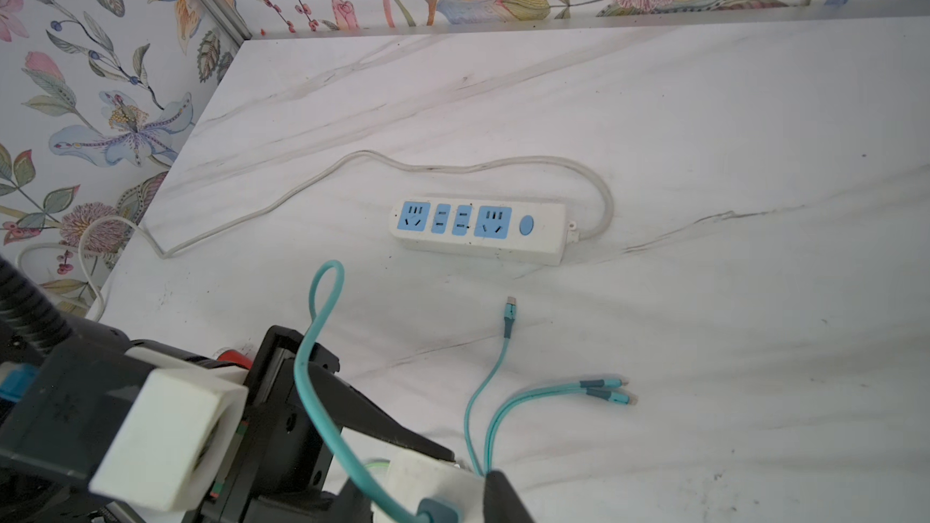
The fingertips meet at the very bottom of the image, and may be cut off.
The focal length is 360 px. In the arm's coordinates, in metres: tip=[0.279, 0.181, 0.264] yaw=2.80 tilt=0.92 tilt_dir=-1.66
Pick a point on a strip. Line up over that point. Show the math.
Strip: at (476, 229)
Going straight down, the gripper lands at: (470, 487)
Offset right in the image ~ -0.021 m
Offset up in the image ~ 0.214 m
Image right, in the arm's axes = (cos(yaw), sin(yaw)) = (cos(2.80), sin(2.80)) = (-0.942, 0.335)
Image up, in the arm's axes = (-sin(yaw), cos(yaw)) = (-0.335, -0.942)
Move = offset right * image right + offset up * image up = -0.021 * (-0.942, 0.335) + 0.214 * (-0.335, -0.942) = (-0.052, -0.209) m
New position = tip + move = (0.279, 0.181) + (-0.052, -0.209) = (0.227, -0.028) m
Distance to move = sqrt((-0.052)**2 + (-0.209)**2) = 0.215 m
Lined up before the move (within 0.02 m)? 0.215 >= 0.02, so no
